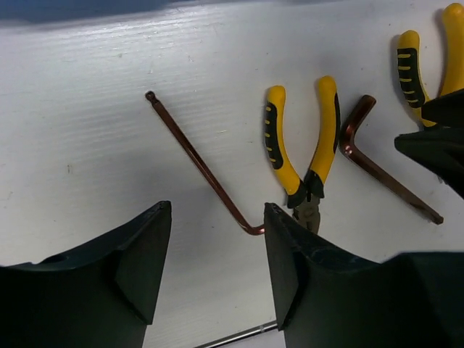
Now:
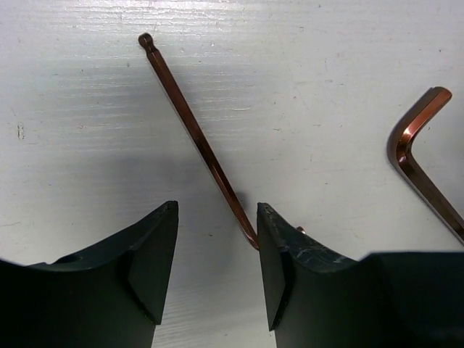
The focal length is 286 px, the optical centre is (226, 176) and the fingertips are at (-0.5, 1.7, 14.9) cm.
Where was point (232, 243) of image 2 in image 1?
[226, 229]
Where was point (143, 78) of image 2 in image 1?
[150, 120]
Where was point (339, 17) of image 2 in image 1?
[282, 59]
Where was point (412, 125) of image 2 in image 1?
[351, 124]
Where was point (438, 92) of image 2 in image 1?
[366, 99]
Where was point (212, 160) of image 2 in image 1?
[205, 170]
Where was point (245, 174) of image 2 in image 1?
[231, 176]
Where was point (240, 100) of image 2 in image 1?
[221, 125]
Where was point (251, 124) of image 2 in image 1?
[231, 141]
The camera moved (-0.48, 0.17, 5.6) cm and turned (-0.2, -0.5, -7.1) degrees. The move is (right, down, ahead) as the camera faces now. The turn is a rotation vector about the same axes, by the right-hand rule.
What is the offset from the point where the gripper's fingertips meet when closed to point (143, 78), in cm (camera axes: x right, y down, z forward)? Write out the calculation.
Match in image 1: (150, 120)
Lens distortion: small
Without the rotation = (150, 120) rotated by (0.2, 0.5, 7.1) degrees = (160, 110)
Shift in y = 110 - 78 = 32 px
Pixels from centre = 110 - 176 = -66 px
Depth = (focal length × move down - pixels from centre × move ahead) / shift = (286 × 0.17 - (-66) × 5.6) / 32 = (48.62 - (-369.6)) / 32 = 418.22 / 32 = 13.1 cm
Right of the camera = (x - centre x) × depth / focal length = (143 - 226) × 13.1 / 286 = -3.8 cm
Down from the camera = (y - centre y) × depth / focal length = (78 - 176) × 13.1 / 286 = -4.5 cm
From the fingertips = (right, down, depth) - fingertips = (-3.8, -4.5, 13.1) - (-0.5, 1.7, 14.9) = (-3.3, -6.2, -1.8) cm
Would closing now pinch that exact spot? no
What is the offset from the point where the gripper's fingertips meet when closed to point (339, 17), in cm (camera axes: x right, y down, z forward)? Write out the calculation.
Match in image 1: (282, 59)
Lens distortion: small
Without the rotation = (282, 59) rotated by (0.2, 0.5, 7.1) degrees = (299, 66)
Shift in y = 66 - 17 = 49 px
Pixels from centre = 66 - 176 = -110 px
Depth = (focal length × move down - pixels from centre × move ahead) / shift = (286 × 0.17 - (-110) × 5.6) / 49 = (48.62 - (-616)) / 49 = 664.62 / 49 = 13.6 cm
Right of the camera ≈ 5.5 cm
Down from the camera ≈ -7.7 cm
From the fingertips = (right, down, depth) - fingertips = (5.5, -7.7, 13.6) - (-0.5, 1.7, 14.9) = (6.0, -9.4, -1.3) cm
Would closing now pinch that exact spot? no
